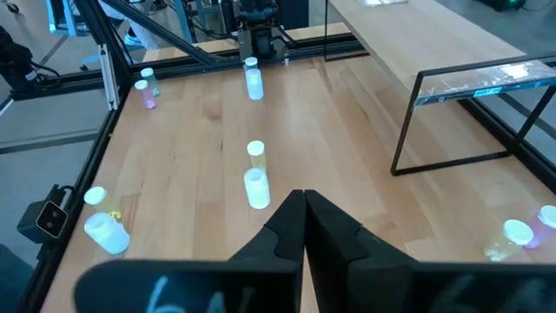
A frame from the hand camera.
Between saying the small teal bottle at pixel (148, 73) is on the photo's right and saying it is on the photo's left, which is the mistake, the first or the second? the first
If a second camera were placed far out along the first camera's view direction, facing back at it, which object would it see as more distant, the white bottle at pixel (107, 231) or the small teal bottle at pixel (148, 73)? the white bottle
